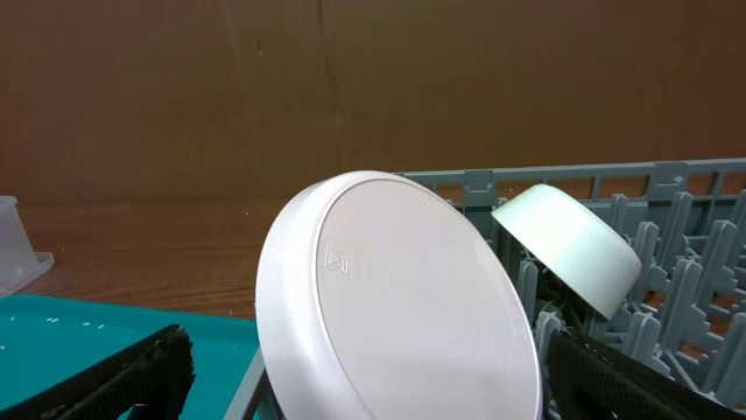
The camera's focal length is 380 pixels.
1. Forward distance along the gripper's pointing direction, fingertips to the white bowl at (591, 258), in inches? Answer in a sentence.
The along-axis distance from the fingertips to the white bowl at (591, 258) works out to 5.7 in.
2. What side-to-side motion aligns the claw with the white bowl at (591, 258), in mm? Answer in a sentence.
In the left-right direction, the white bowl at (591, 258) is displaced from the claw by 149 mm right.
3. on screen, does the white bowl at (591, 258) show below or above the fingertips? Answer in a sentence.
The white bowl at (591, 258) appears above the fingertips in the image.
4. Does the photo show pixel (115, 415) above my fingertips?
No.
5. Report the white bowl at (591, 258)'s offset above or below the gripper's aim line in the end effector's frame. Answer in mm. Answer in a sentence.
The up/down move of the end effector in its own frame that lines it up with the white bowl at (591, 258) is 65 mm down.
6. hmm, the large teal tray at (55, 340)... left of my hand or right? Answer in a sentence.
To reach the large teal tray at (55, 340), the hand has to go left.
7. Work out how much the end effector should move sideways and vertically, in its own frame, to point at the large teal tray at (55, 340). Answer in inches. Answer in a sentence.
The in-plane displacement from the gripper axis to the large teal tray at (55, 340) amounts to 12.5 in left and 8.1 in down.
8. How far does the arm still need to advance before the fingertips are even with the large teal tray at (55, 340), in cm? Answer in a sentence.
The forward distance from the fingertips along the tool axis to the large teal tray at (55, 340) is 21.4 cm.
